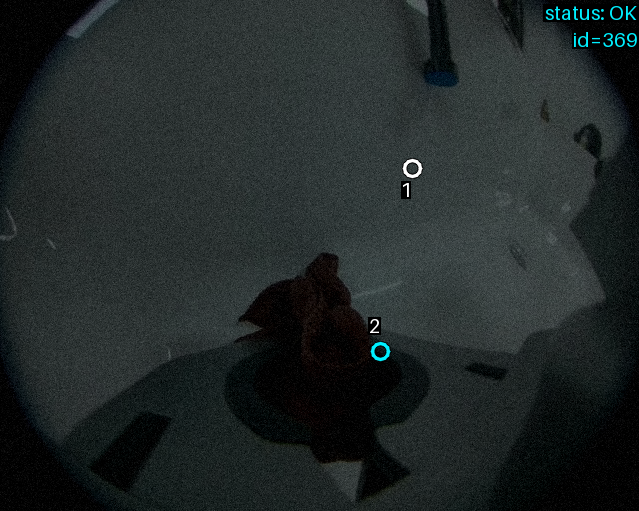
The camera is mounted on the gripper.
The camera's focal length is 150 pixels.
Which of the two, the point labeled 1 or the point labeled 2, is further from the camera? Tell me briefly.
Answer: The point labeled 1 is more distant.
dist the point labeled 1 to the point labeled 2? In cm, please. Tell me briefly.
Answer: Somewhere around 15.2 cm.
